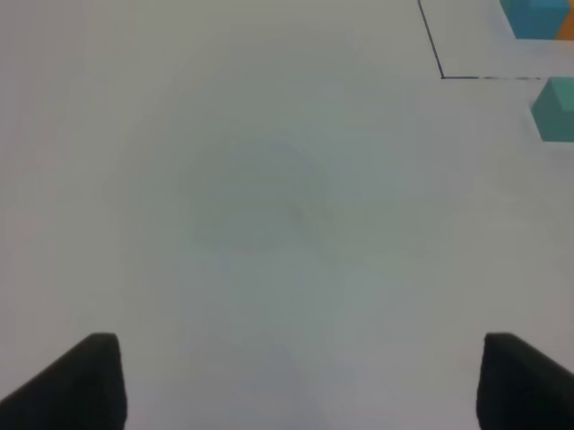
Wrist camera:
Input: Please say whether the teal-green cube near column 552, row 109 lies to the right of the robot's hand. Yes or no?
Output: Yes.
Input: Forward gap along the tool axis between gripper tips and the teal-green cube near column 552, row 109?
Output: Roughly 37.5 cm.
